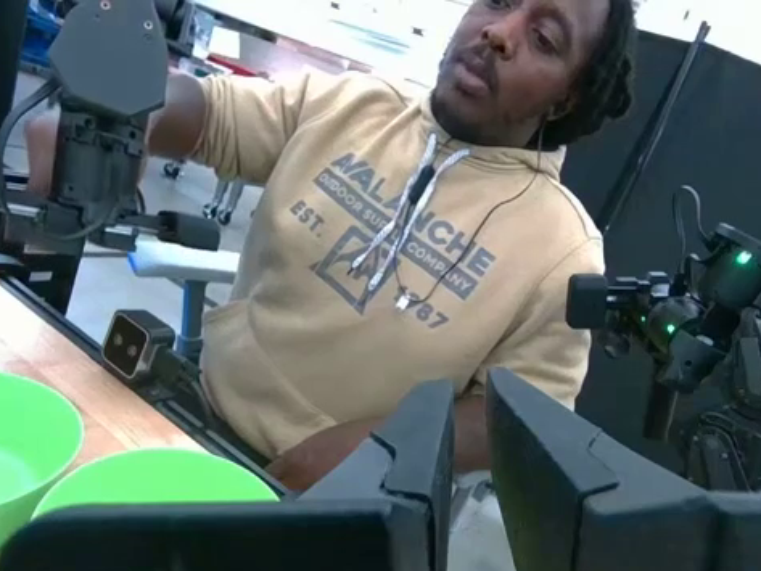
Q: Checking: how far is the small round bowl @ (155, 475) from my camera right now? Reply in plain English.
A: Estimated at 30.6cm.
Q: Checking: how far is the tan hoodie @ (348, 322) from my camera right now? Reply in plain English.
A: Estimated at 48.1cm.
Q: How big is the sideways gap from the hand to the tan hoodie @ (348, 322), and which way? Reply in plain English.
A: Best guess: 7.3cm to the left.
Q: Give the lateral move that would center the gripper on the small round bowl @ (155, 475). Reply in plain English.
A: For the small round bowl @ (155, 475): 16.4cm to the left.
